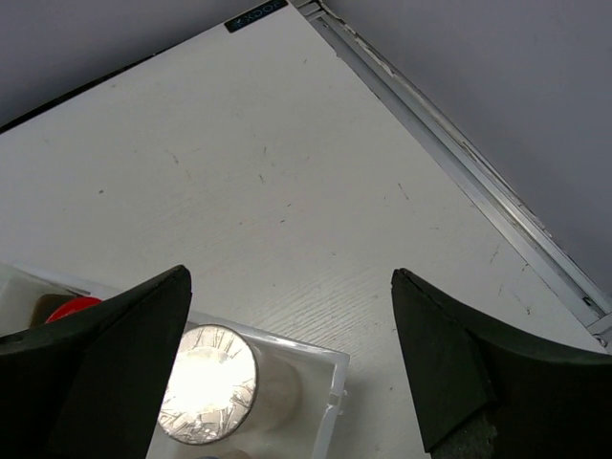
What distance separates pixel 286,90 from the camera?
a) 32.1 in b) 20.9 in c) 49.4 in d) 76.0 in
b

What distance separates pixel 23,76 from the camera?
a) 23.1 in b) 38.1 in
a

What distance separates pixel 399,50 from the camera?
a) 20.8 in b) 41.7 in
a

